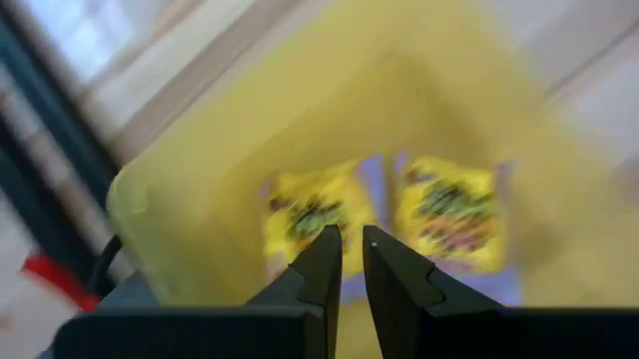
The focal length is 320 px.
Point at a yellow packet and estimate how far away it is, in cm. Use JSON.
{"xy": [449, 218], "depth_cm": 17.2}
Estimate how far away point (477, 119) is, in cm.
19.1
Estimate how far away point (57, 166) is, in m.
0.231
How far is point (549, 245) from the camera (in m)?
0.184
